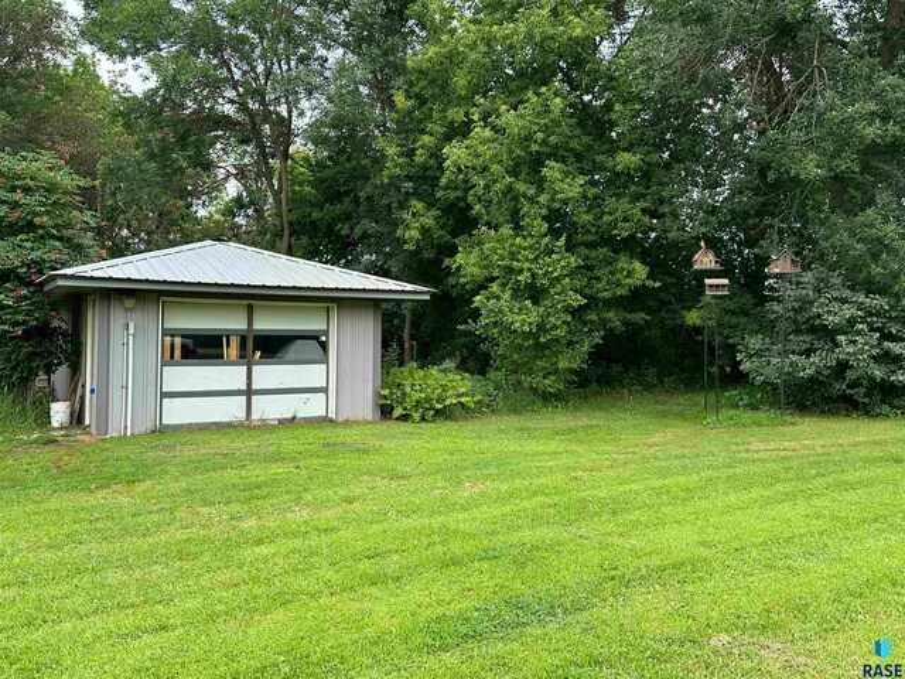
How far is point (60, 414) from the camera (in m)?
9.13
